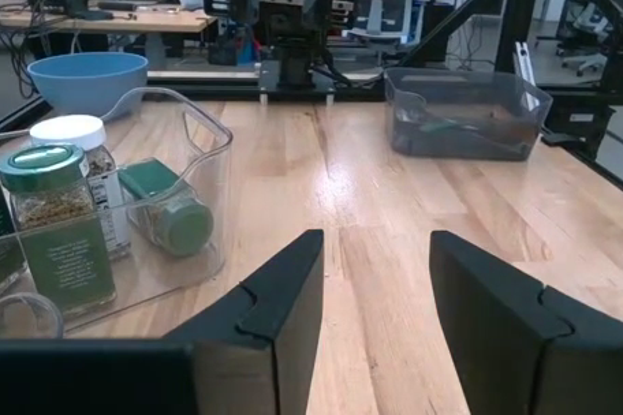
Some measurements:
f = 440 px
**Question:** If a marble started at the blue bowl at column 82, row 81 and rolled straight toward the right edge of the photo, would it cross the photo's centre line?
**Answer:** yes

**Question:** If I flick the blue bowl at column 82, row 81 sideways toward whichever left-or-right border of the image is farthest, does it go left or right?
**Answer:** right

